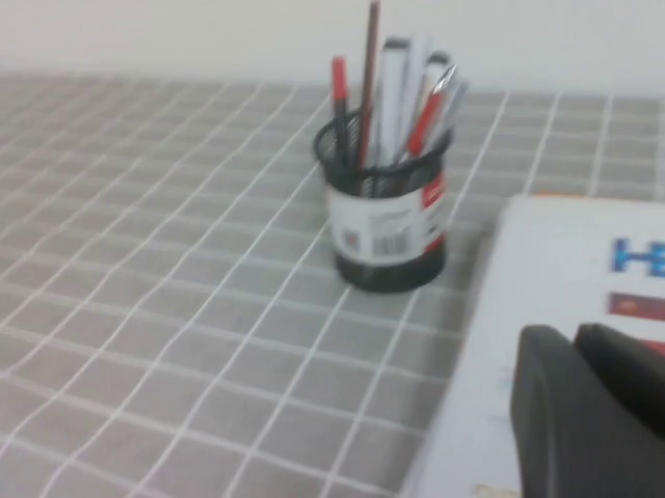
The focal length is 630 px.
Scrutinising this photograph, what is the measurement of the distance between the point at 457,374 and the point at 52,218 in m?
0.438

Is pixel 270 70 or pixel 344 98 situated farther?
pixel 270 70

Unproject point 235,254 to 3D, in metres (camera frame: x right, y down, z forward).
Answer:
(-0.071, -0.001, 0.499)

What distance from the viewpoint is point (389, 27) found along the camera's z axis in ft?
2.246

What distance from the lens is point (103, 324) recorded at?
452mm

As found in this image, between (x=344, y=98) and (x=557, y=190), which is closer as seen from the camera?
(x=344, y=98)

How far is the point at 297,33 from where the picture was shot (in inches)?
28.45

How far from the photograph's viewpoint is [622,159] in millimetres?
543

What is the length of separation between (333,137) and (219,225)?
0.150 metres

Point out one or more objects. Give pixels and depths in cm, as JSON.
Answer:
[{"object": "pen", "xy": [371, 73], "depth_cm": 41.2}, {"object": "holder", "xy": [387, 222], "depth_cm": 41.7}]

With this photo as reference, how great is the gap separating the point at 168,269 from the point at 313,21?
363 millimetres

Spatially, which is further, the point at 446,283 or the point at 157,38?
the point at 157,38

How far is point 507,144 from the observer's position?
0.595m

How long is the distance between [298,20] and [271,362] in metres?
0.459

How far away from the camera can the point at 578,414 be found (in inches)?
3.28

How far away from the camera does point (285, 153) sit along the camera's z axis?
0.628m

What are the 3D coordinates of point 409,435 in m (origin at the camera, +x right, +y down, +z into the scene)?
(0.047, 0.099, 0.345)

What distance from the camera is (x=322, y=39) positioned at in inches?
28.13
